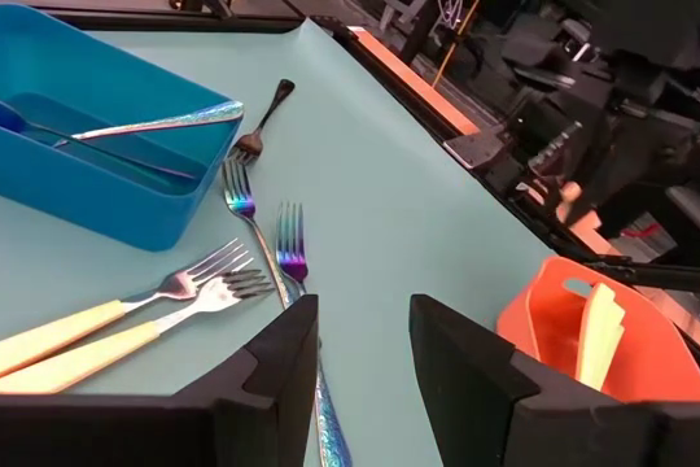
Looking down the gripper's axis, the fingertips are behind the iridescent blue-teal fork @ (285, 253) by 21.7 cm.
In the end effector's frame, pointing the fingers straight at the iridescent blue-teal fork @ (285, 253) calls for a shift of 4.1 cm to the left and 7.2 cm down.
